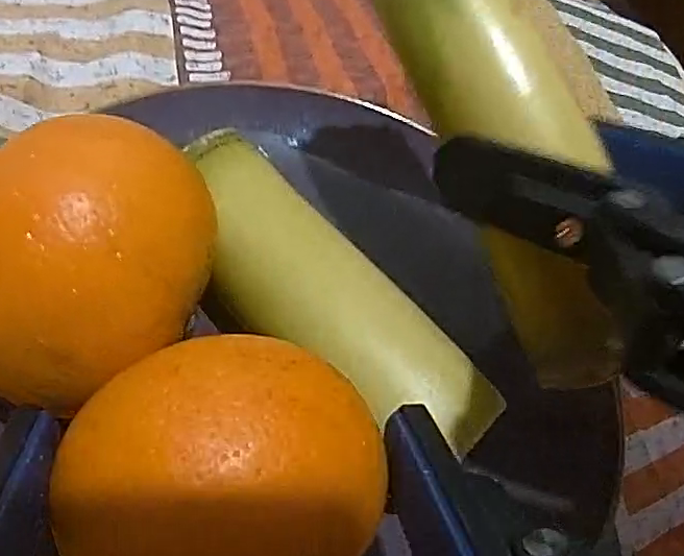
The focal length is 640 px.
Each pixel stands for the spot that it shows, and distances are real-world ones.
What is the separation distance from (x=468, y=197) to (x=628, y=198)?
0.039 m

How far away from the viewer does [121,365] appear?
0.116 m

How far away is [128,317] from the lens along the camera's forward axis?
0.115 meters

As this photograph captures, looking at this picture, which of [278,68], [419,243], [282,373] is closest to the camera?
[282,373]

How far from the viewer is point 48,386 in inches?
4.47

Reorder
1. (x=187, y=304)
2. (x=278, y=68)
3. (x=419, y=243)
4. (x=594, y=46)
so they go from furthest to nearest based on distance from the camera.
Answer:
(x=594, y=46), (x=278, y=68), (x=419, y=243), (x=187, y=304)

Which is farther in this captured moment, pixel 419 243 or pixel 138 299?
pixel 419 243

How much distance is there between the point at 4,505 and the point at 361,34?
235mm

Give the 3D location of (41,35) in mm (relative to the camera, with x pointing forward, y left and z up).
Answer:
(203, 107, 89)

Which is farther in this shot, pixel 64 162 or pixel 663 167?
pixel 663 167

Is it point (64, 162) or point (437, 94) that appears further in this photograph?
point (437, 94)

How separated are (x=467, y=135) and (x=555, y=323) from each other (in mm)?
46

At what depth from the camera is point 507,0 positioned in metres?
0.141

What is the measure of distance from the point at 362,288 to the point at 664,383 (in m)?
0.087

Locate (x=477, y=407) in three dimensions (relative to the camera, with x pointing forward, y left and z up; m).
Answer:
(0.148, -0.033, -0.030)

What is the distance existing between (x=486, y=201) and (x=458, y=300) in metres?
0.069

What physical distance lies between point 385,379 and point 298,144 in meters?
0.091

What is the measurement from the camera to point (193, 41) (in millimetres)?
230

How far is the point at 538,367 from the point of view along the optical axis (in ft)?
0.482

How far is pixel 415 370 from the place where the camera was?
0.487 ft

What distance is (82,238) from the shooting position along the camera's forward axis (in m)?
0.109

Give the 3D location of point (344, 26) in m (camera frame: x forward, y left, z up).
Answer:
(0.262, -0.004, 0.107)

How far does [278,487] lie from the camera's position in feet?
0.309
